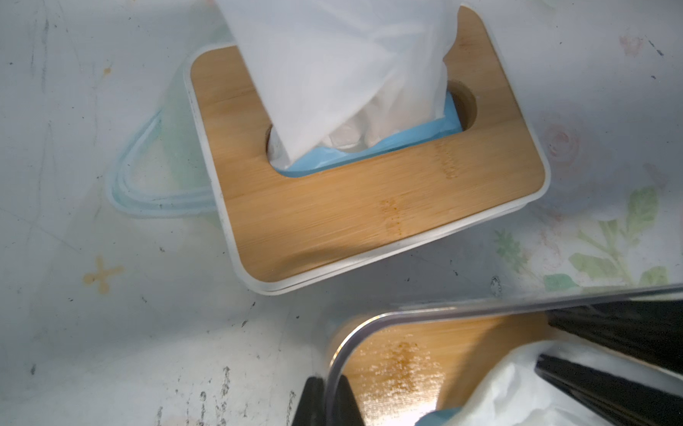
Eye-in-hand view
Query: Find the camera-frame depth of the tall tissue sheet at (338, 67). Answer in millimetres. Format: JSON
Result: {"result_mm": 64}
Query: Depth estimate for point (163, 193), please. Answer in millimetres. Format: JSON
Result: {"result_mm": 177}
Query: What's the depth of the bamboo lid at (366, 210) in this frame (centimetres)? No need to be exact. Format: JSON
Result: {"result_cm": 13}
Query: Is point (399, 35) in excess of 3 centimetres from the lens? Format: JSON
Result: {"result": true}
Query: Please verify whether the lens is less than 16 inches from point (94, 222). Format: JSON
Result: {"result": true}
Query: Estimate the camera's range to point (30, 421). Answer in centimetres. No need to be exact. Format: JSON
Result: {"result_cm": 13}
